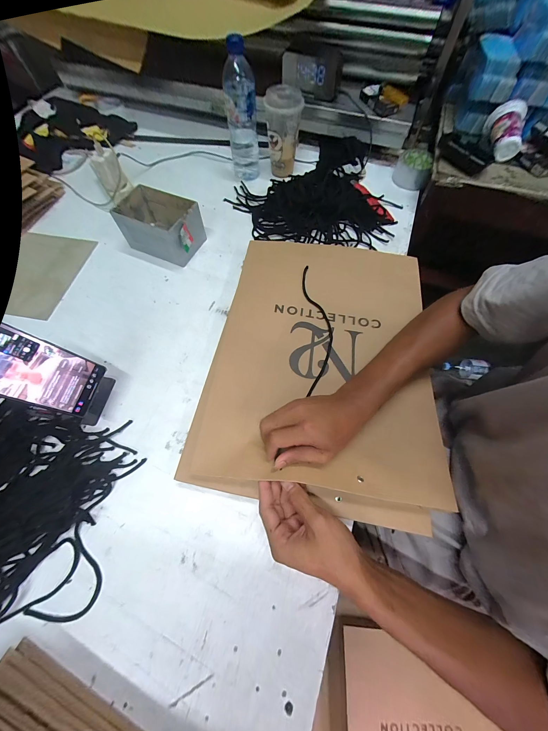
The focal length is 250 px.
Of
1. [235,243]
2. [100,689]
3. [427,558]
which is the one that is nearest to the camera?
[100,689]

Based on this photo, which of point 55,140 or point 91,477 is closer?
point 91,477

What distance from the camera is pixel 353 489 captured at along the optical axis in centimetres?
30.5

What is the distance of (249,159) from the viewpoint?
62.2 centimetres

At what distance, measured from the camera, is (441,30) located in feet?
1.684

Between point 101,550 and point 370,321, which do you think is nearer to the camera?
point 101,550

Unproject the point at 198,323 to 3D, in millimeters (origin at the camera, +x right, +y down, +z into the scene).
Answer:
(-138, -78, 467)

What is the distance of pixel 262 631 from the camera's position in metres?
0.292

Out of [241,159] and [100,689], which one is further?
[241,159]

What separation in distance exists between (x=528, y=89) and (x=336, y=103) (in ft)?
1.271

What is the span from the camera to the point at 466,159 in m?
0.516

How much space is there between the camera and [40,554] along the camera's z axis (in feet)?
1.053

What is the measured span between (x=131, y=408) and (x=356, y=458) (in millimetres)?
346

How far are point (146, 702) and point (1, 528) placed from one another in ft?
0.840

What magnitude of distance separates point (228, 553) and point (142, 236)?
0.550 meters

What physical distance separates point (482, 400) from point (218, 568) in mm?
390

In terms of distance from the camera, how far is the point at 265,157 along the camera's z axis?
68.8 cm

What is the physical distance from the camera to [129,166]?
25.09 inches

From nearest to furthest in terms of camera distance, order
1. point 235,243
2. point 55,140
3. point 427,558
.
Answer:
point 427,558
point 235,243
point 55,140

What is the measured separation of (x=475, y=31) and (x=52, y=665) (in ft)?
4.105

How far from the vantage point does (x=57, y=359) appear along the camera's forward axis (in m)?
0.322

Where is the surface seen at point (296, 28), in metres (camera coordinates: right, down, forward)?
(0.057, -0.832, 0.618)

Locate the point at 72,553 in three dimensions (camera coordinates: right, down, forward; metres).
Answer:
(-0.255, 0.238, 0.324)
